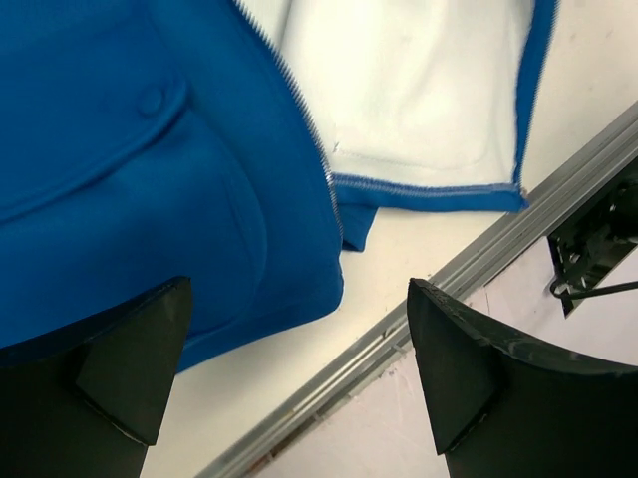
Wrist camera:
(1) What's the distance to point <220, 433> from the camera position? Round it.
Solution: About 30 cm.
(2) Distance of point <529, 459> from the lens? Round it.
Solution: About 7 cm.
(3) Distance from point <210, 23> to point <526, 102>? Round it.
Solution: About 27 cm.
